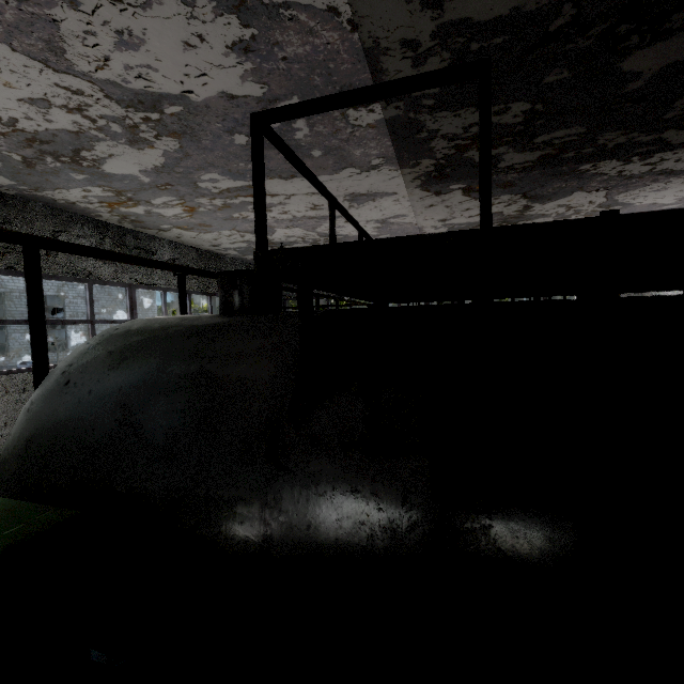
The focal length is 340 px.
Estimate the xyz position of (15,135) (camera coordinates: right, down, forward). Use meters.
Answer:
(-5.49, -3.47, 5.75)

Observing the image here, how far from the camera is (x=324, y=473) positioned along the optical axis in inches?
80.5

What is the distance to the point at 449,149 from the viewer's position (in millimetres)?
6656

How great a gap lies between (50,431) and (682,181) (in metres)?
13.3

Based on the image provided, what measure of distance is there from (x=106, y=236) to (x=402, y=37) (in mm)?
10255

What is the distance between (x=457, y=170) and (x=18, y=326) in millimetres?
35683

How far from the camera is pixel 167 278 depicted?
1277 centimetres

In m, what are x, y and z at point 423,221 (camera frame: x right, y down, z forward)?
(2.75, -4.05, 11.52)

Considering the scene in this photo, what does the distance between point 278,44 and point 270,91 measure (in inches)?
33.4

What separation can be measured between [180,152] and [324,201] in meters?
3.85

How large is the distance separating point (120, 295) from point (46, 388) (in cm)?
4027

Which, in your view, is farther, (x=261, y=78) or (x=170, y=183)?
(x=170, y=183)

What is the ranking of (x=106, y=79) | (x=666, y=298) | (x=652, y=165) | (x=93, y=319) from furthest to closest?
(x=93, y=319)
(x=652, y=165)
(x=106, y=79)
(x=666, y=298)

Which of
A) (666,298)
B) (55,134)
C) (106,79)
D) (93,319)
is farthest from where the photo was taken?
(93,319)

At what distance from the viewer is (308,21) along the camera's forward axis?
3.76 metres

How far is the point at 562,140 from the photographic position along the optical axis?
21.2 feet

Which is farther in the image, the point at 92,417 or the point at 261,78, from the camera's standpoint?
the point at 261,78

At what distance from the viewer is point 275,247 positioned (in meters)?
14.7

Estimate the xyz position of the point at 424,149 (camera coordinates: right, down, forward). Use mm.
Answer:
(1605, -3739, 6629)

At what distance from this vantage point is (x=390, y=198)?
363 inches

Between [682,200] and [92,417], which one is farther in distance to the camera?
[682,200]

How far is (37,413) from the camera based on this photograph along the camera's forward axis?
2.91 meters

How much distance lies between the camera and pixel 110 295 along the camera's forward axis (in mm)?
35781
